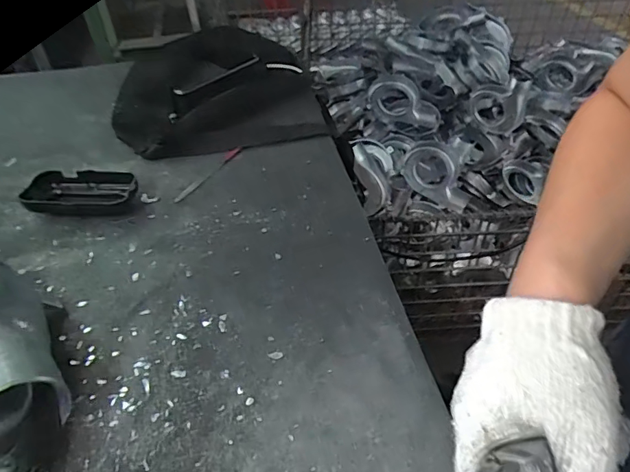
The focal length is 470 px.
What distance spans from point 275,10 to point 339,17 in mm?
612

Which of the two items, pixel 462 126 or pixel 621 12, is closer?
pixel 462 126

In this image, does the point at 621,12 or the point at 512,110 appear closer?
the point at 512,110

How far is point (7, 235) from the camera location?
0.455 m

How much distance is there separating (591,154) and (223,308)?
12.33 inches

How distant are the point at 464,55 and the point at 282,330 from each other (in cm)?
121.3

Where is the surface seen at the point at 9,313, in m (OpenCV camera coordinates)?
(-0.210, 0.054, 0.325)

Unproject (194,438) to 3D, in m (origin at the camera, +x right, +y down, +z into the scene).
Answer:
(-0.080, 0.135, 0.313)

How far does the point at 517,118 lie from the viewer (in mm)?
1287

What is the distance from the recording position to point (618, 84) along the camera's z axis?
0.377 meters

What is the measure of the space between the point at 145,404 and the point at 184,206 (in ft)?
0.708

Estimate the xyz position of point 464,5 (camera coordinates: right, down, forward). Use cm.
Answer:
(45.6, -70.2, 143.3)

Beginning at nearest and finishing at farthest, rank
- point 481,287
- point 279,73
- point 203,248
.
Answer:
point 203,248 → point 279,73 → point 481,287

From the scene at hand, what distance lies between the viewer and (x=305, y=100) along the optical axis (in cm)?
62.9

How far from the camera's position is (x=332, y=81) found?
1405 millimetres

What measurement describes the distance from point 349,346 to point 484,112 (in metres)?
1.147

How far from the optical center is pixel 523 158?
1.296 metres

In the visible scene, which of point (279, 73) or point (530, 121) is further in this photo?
point (530, 121)

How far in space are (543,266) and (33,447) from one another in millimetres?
353

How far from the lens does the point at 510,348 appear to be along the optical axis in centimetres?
27.5

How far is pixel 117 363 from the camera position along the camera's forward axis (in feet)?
1.161

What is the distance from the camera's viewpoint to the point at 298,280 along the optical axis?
414mm

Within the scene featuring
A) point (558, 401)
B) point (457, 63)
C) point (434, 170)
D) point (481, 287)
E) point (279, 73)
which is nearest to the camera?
point (558, 401)
